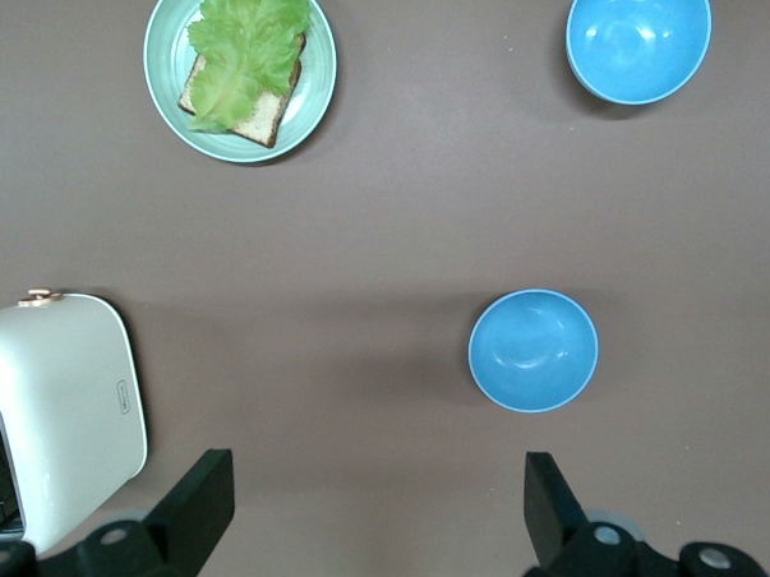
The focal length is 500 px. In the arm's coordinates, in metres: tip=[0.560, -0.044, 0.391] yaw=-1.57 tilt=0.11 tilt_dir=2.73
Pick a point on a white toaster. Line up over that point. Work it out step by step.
White toaster: pixel (72, 418)
Spot straight below the gripper: (418, 265)
Gap right in the image ≈ -0.330 m
Gap up in the image ≈ -0.122 m
Image right, in the arm's axes = (cos(yaw), sin(yaw)) = (cos(-1.57), sin(-1.57)) = (0.001, -1.000)
Image up, in the arm's axes = (-sin(yaw), cos(yaw)) = (1.000, 0.001)
Move = gap right * image right + gap up * image up = -0.330 * (0.001, -1.000) + (-0.122) * (1.000, 0.001) = (-0.122, 0.330) m
New position = tip + move = (0.560, -0.044) + (-0.122, 0.330) = (0.438, 0.286) m
Length of the move = sqrt((-0.122)^2 + 0.330^2) = 0.352 m
Lined up already (within 0.02 m)? 0.352 >= 0.02, so no
